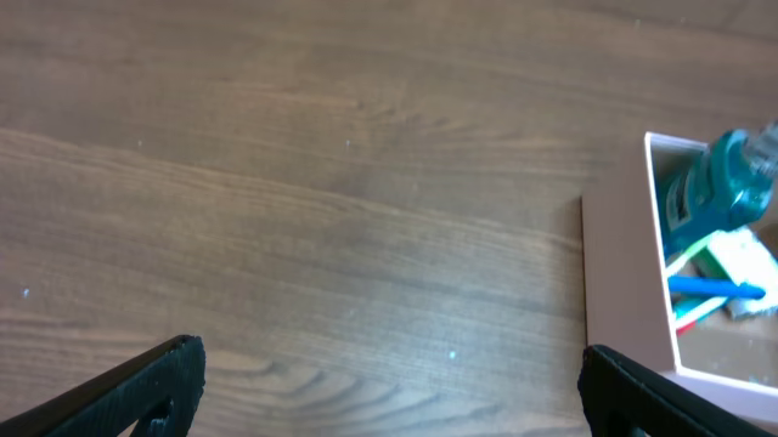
Question: In the left-right direction, how far is the bottle from the fingers? No need to be exact. Reply in plain English.
Answer: Compared with the fingertips, the bottle sits off to the side by 22 centimeters to the right.

Question: How far does the hand have to reach forward to get level with the bottle? No need to be exact. Reply in plain English.
Answer: The along-axis distance from the fingertips to the bottle works out to 18 centimeters.

